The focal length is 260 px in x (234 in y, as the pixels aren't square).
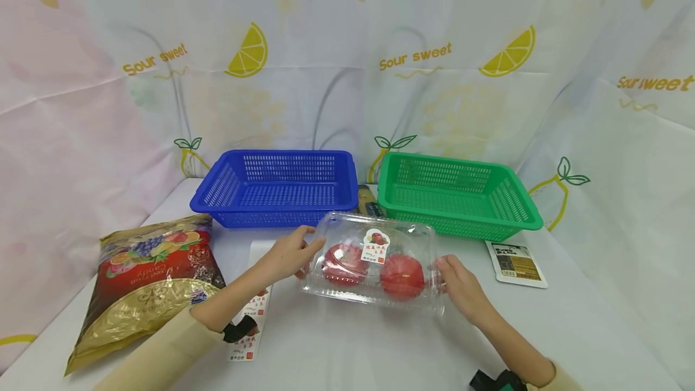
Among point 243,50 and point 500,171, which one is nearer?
point 243,50

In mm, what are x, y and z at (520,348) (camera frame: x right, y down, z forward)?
(214, 218, 328)

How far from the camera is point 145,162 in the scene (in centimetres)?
60.3

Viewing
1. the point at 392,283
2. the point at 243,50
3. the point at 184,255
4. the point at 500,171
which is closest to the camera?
the point at 392,283

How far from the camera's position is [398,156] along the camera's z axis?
703mm

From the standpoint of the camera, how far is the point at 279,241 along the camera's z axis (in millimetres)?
396

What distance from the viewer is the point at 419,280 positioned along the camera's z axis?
0.387 m

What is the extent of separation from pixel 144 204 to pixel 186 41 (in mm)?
405

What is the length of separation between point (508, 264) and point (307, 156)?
1.780 ft

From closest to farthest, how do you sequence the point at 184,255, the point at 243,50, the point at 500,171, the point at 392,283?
the point at 392,283
the point at 184,255
the point at 243,50
the point at 500,171

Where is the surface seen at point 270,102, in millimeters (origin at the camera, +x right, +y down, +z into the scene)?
(-204, -253, 623)

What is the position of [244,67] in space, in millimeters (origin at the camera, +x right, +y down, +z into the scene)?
(-240, -310, 558)

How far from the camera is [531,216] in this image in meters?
0.525

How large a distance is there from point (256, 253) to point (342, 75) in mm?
464

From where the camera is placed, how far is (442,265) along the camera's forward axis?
1.250 feet

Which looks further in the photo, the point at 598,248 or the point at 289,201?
the point at 289,201

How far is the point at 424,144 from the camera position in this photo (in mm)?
691

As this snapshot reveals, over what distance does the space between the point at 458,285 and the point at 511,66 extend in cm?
54.4

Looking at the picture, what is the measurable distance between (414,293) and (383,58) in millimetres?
527

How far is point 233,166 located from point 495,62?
2.261 ft

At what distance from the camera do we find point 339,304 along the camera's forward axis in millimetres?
452

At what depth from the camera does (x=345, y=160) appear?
0.683m

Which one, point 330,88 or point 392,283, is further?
point 330,88
